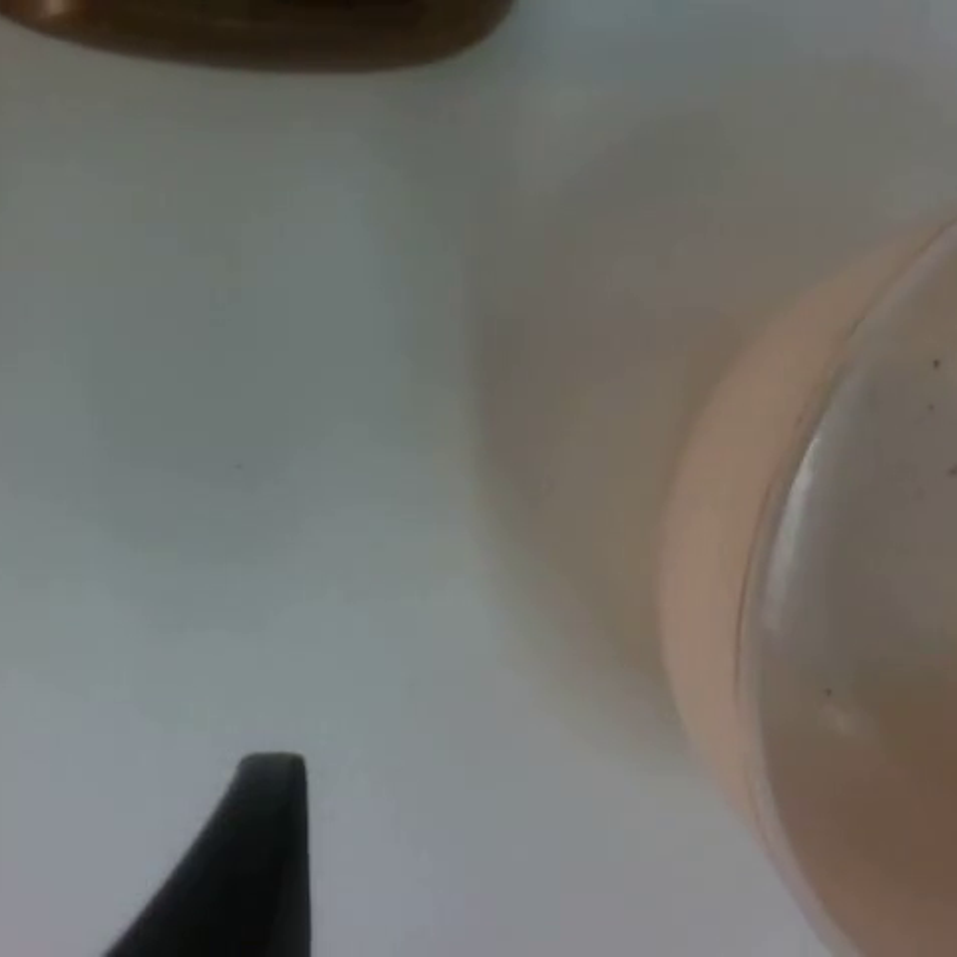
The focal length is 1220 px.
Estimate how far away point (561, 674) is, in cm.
24.5
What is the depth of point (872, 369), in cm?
25.0
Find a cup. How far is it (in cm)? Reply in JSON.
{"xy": [240, 30], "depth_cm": 18.8}
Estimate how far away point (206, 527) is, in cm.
22.0
